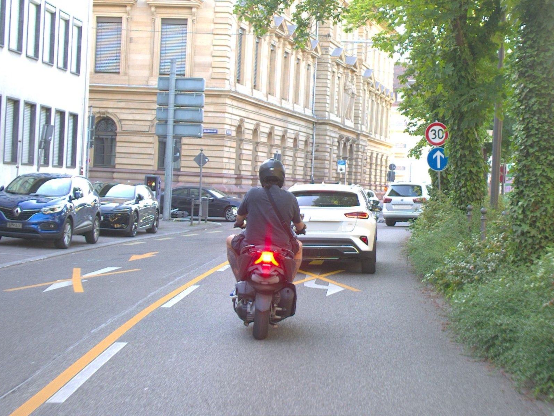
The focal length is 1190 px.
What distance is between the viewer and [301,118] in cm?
7161

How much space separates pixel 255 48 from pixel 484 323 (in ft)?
167

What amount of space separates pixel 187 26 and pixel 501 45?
3706cm

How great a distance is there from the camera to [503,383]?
9.00 meters

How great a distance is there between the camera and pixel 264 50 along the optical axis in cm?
6232

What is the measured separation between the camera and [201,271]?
19064mm

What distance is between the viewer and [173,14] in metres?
57.7

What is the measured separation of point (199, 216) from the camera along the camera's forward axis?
148ft

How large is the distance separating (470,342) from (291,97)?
5826 cm

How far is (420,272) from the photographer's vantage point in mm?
19991

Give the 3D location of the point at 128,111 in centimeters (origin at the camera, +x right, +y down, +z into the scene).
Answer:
(-725, -467, 5805)

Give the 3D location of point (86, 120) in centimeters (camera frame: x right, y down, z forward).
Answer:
(-724, -330, 4503)

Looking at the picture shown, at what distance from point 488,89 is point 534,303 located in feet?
39.2

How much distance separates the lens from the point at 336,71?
3094 inches

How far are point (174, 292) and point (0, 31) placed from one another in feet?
68.9

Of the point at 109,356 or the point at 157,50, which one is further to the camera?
the point at 157,50

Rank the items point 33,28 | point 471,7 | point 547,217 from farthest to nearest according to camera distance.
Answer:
1. point 33,28
2. point 471,7
3. point 547,217

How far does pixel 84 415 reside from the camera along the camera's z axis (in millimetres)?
7567

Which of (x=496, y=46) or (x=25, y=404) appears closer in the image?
(x=25, y=404)

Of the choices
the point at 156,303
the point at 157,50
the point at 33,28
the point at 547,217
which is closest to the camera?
the point at 547,217

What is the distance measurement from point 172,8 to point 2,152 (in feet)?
77.6

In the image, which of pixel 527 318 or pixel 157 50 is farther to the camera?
pixel 157 50

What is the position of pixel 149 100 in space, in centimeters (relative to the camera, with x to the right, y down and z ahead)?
(-620, -519, 5787)
